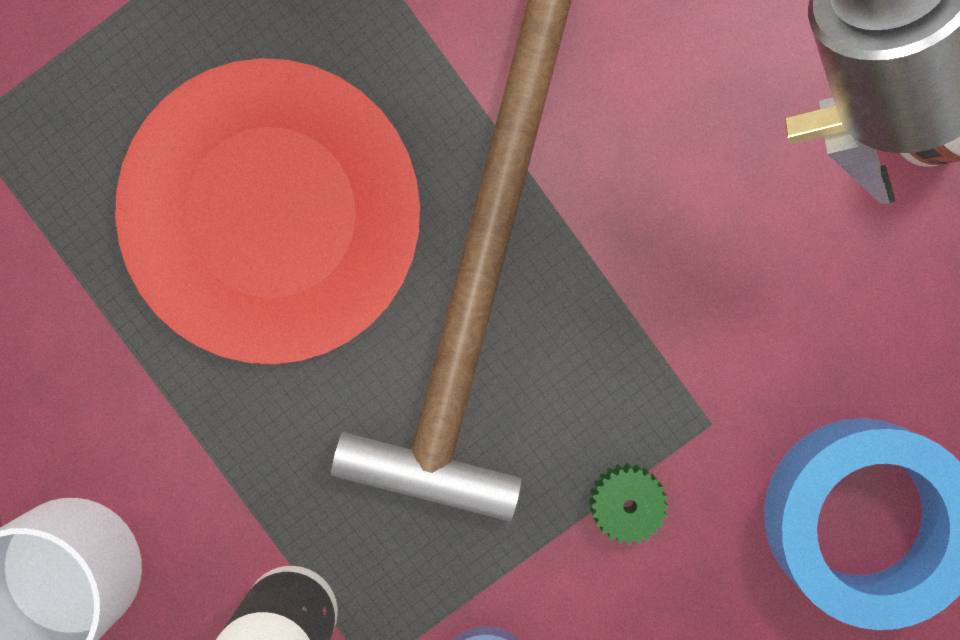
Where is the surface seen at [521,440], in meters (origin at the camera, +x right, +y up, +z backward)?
(0.025, -0.073, -0.808)

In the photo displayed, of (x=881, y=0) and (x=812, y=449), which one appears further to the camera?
(x=812, y=449)

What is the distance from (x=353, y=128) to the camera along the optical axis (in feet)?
2.585

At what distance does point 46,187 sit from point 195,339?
0.129m

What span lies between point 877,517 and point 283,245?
394 mm

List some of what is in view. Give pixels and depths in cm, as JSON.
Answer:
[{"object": "hammer", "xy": [471, 301], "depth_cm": 77.9}, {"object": "gear", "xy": [631, 516], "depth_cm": 79.0}]

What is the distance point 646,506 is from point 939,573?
0.170m

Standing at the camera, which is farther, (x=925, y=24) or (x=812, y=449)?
(x=812, y=449)

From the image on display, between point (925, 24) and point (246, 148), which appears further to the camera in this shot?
point (246, 148)

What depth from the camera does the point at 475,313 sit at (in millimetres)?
780

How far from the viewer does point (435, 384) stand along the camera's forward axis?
2.573ft

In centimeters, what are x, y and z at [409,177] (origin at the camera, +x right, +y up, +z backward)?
(-4.1, 8.4, -78.6)

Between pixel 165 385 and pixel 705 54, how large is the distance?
0.380 metres

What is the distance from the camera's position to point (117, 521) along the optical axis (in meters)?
0.803

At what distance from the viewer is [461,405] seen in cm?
78.6

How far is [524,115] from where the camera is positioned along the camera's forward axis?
0.773 meters

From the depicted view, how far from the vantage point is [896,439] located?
0.761 metres

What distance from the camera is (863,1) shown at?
1.613 ft
